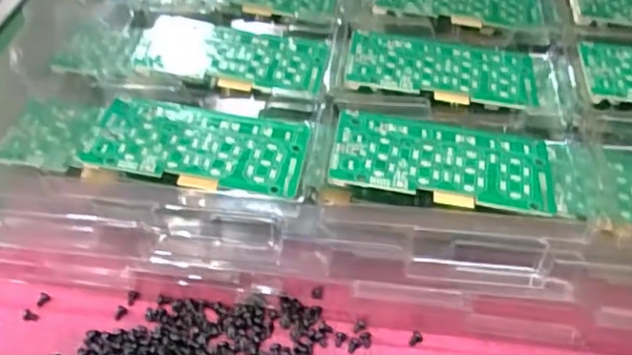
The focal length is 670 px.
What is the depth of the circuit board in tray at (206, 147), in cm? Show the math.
Edge pixels: (97, 128), (303, 161)
Actual size ≈ 9.4 cm
Size in pixels = √((303 − 97)² + (161 − 128)²) = 209 px
Distance = focal length × actual size / size in pixels = 670 × 9.4 / 209 = 30.1 cm
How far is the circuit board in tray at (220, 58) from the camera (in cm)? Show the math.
Edge pixels: (139, 40), (324, 69)
Actual size ≈ 9.9 cm
Size in pixels = √((324 − 139)² + (69 − 40)²) = 187 px
Distance = focal length × actual size / size in pixels = 670 × 9.9 / 187 = 35.5 cm
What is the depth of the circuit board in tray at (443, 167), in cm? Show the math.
Edge pixels: (333, 143), (552, 179)
Actual size ≈ 9.7 cm
Size in pixels = √((552 − 333)² + (179 − 143)²) = 222 px
Distance = focal length × actual size / size in pixels = 670 × 9.7 / 222 = 29.3 cm
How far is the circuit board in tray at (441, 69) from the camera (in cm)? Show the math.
Edge pixels: (347, 58), (536, 84)
Actual size ≈ 9.7 cm
Size in pixels = √((536 − 347)² + (84 − 58)²) = 191 px
Distance = focal length × actual size / size in pixels = 670 × 9.7 / 191 = 34.0 cm
